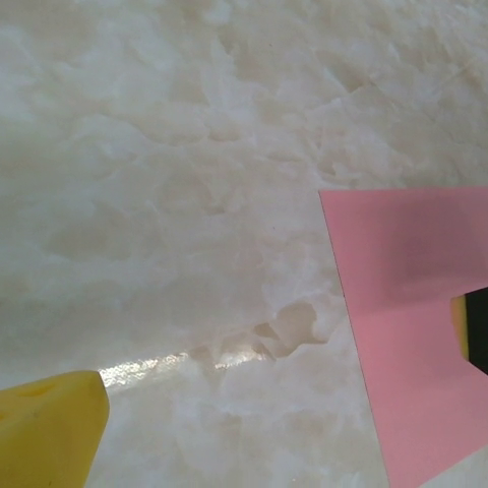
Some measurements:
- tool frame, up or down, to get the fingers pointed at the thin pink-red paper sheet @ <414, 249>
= down
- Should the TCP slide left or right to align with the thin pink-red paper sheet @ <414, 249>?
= right
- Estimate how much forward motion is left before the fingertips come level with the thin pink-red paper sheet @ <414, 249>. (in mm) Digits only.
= 189
